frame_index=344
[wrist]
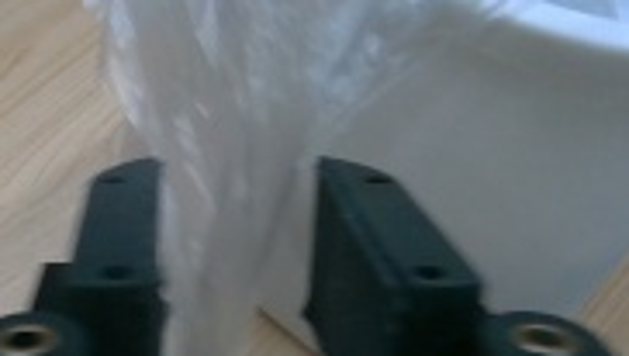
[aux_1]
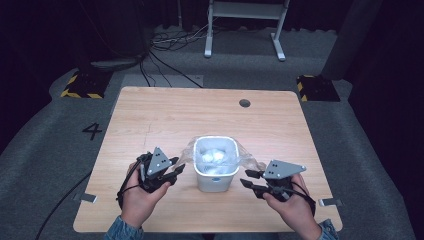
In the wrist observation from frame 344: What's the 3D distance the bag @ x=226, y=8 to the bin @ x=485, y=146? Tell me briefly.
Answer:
Just about 5.8 cm.
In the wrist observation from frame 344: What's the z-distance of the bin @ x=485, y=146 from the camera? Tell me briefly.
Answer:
14.3 cm.
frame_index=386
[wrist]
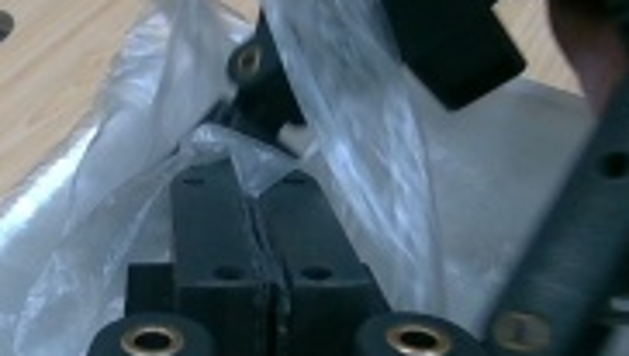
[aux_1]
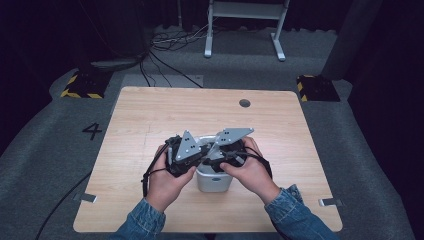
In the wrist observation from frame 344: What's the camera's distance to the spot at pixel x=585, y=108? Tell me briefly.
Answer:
I'd say 12.2 cm.
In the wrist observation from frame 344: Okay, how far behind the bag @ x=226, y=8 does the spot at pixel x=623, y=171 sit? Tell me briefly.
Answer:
Something like 3.7 cm.
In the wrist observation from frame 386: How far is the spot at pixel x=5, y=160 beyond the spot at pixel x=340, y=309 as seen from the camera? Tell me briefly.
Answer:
Approximately 29.6 cm.
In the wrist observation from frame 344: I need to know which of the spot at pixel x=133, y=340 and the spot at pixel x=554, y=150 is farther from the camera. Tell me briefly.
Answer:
The spot at pixel x=554, y=150.
